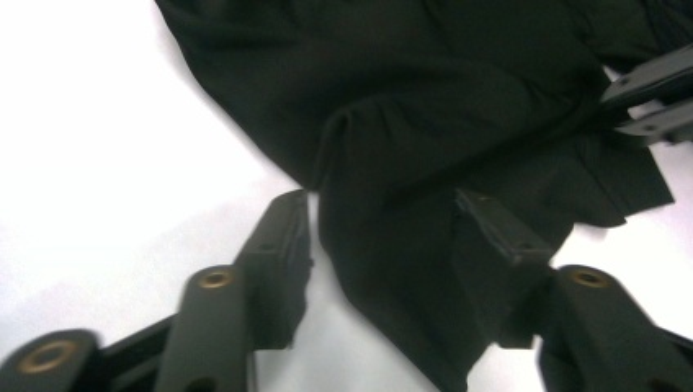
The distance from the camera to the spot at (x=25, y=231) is 4.2in.
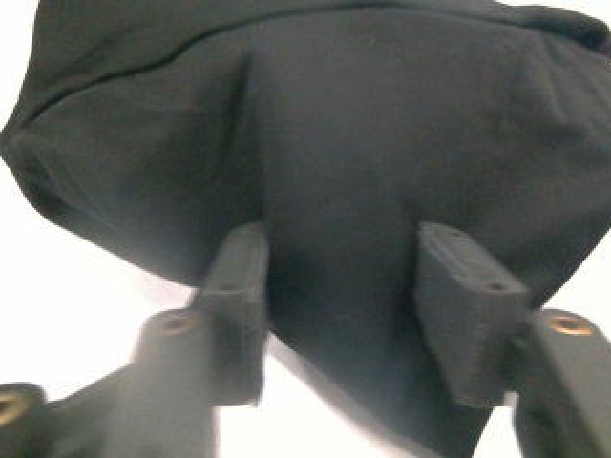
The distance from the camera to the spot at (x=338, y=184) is 4.3in.
